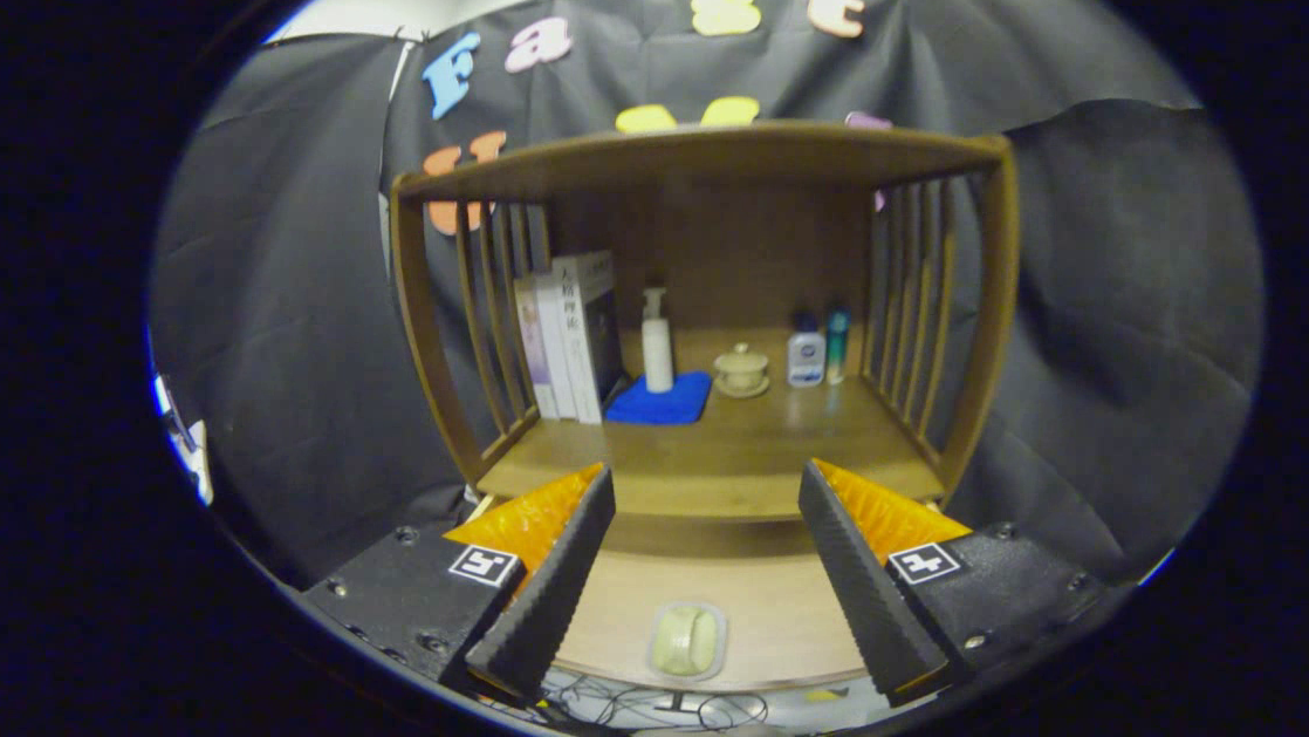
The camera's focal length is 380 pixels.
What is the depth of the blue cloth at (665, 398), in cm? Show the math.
True size: about 13.5 cm
Endpoints: (616, 398), (706, 398)
Apparent size = 706 - 616 = 90 px
Distance = focal length * true size / apparent size = 380 * 13.5 / 90 = 57.0 cm
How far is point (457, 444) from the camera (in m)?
0.33
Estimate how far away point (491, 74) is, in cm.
74.1
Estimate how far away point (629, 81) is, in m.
0.76
